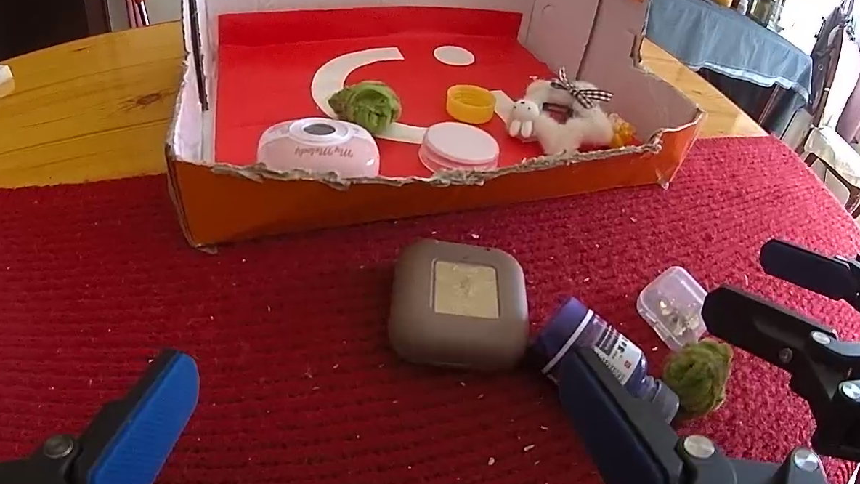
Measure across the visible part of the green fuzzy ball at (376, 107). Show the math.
Actual size ≈ 3.4 cm
Edges: (339, 90), (397, 117)
Size in the image = √((397 − 339)² + (117 − 90)²) = 64 px
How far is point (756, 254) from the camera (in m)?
0.201
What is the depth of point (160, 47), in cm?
32.5
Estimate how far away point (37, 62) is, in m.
0.312
